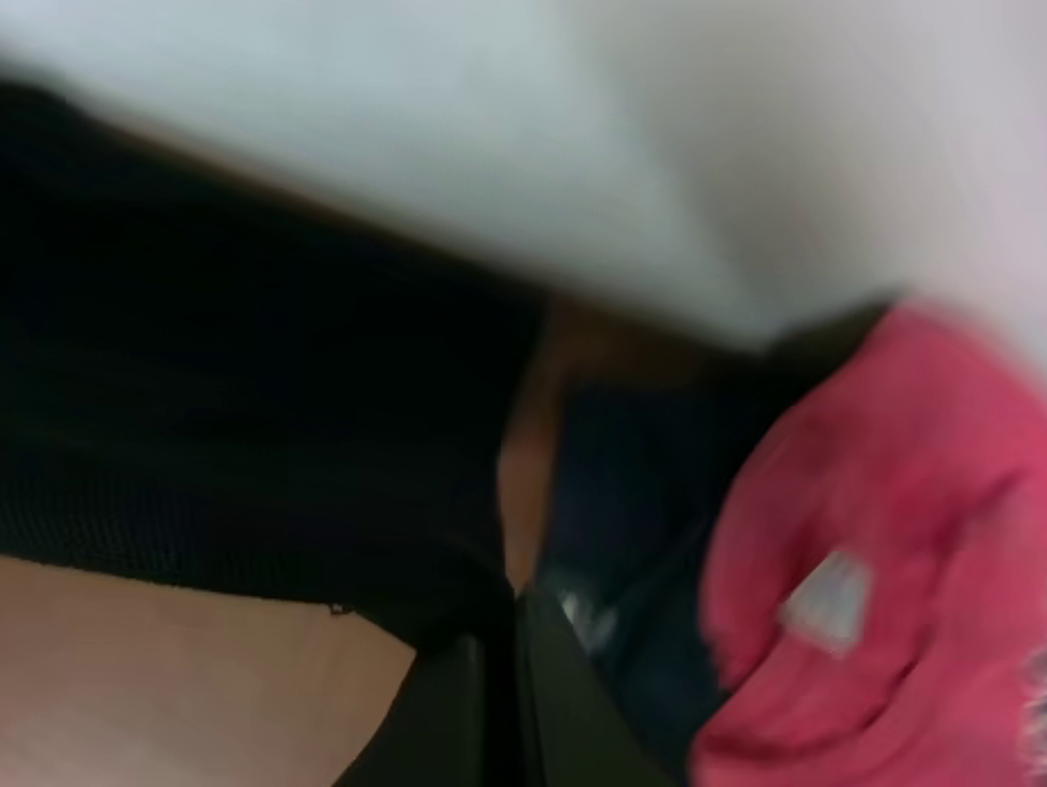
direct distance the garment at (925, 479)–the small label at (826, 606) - 7.7 cm
